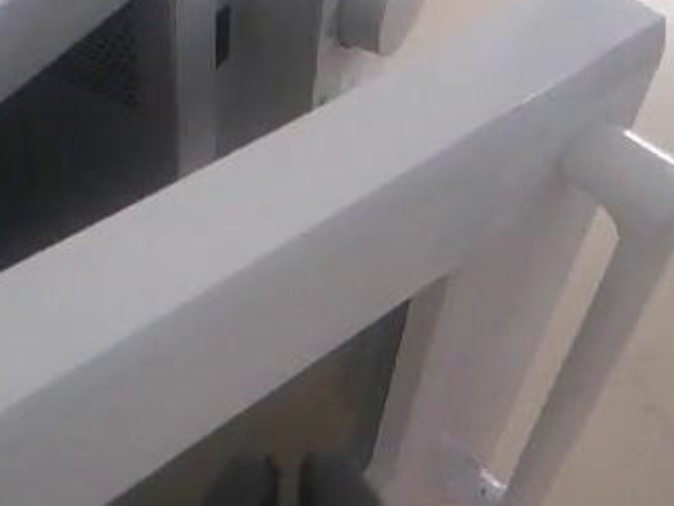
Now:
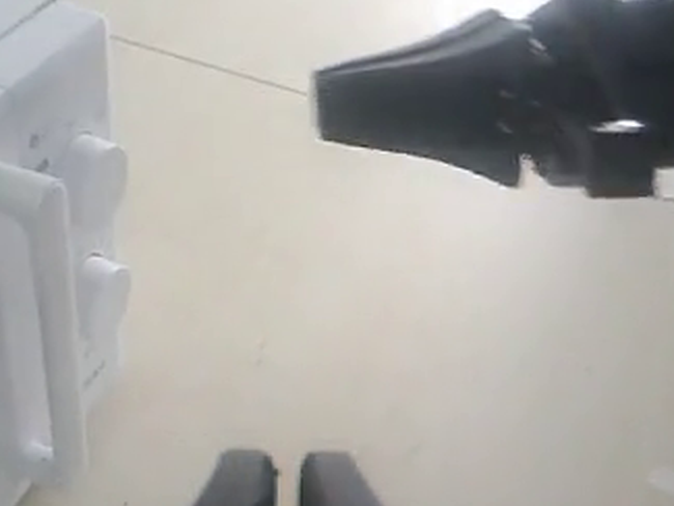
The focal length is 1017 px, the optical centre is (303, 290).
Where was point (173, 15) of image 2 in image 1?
out of view
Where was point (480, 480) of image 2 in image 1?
out of view
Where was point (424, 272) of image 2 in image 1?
out of view
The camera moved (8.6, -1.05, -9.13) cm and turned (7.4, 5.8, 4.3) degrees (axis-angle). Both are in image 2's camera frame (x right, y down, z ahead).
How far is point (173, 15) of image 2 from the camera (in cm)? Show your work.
Same point in image 1: out of view, so can't triangulate
Depth ≈ 98.4 cm
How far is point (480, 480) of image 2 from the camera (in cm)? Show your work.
Same point in image 1: out of view, so can't triangulate
Depth ≈ 60.8 cm
